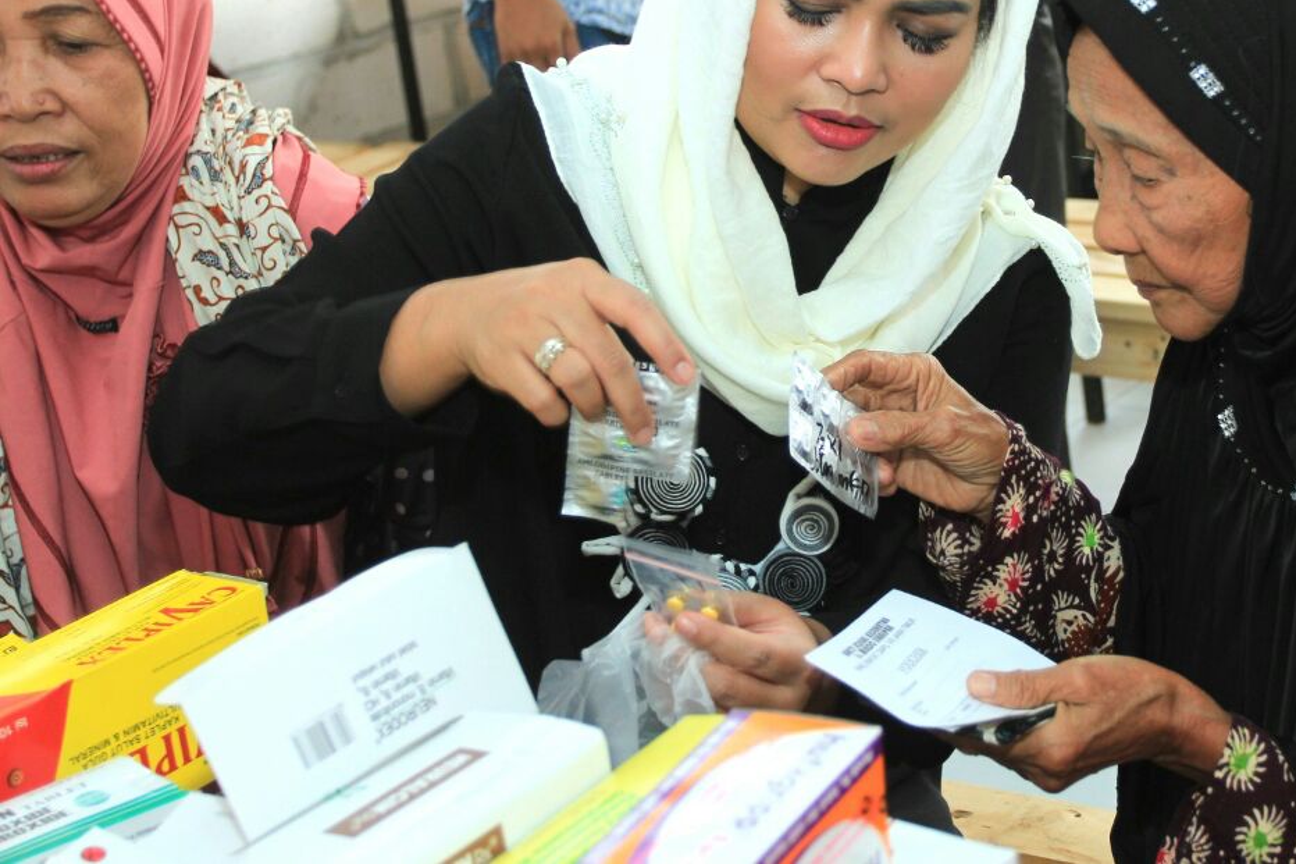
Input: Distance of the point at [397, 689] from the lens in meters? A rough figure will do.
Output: 1.2 metres from the camera.
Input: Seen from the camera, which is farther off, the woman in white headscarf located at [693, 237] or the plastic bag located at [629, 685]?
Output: Farther: the woman in white headscarf
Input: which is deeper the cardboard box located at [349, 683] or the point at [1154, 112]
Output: The farther one is the point at [1154, 112].
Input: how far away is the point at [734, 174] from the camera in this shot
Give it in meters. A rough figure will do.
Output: It's roughly 1.7 metres from the lens.
